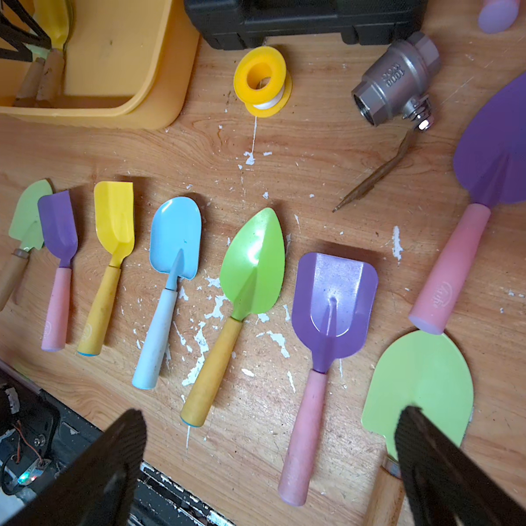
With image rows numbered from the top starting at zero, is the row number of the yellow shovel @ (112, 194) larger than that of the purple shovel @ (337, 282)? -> No
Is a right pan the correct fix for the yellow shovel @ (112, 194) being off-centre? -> No
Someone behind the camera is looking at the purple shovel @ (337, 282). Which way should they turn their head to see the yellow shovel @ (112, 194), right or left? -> Left
